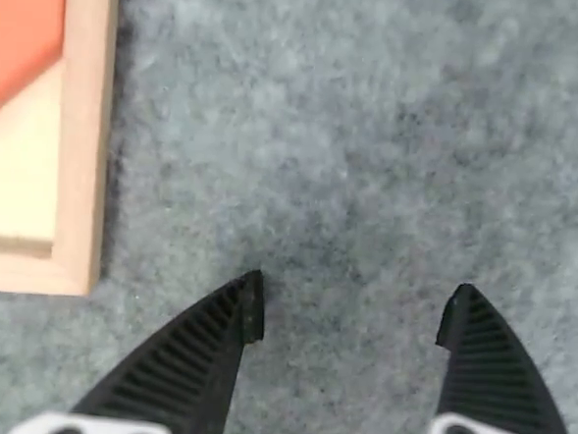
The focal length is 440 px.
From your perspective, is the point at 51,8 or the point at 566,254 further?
the point at 566,254

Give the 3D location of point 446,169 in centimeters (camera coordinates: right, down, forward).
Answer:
(4.5, -1.3, 12.4)

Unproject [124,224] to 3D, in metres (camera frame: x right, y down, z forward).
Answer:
(-0.044, 0.002, 0.118)

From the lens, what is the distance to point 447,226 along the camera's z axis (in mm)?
127

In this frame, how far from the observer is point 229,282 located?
117mm

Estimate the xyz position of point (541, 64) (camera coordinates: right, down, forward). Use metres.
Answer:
(0.070, -0.042, 0.122)

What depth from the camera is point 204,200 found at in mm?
119

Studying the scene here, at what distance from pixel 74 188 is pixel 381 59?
0.084 meters

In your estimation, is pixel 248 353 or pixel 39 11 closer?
pixel 39 11

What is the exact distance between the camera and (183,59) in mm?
112

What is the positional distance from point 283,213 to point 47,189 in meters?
0.060

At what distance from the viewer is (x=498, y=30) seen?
0.119 m

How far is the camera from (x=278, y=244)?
0.402ft

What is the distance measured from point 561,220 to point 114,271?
0.129m

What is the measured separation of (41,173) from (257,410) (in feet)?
0.289

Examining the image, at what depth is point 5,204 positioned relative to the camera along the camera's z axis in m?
0.113

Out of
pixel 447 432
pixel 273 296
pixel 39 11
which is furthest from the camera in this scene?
pixel 273 296

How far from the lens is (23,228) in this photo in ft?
0.374

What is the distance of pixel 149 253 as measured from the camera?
0.120 meters

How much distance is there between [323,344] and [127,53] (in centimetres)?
9.4

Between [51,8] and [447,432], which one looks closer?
[447,432]

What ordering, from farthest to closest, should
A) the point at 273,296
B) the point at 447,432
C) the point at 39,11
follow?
the point at 273,296, the point at 39,11, the point at 447,432

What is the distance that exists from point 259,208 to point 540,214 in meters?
0.083
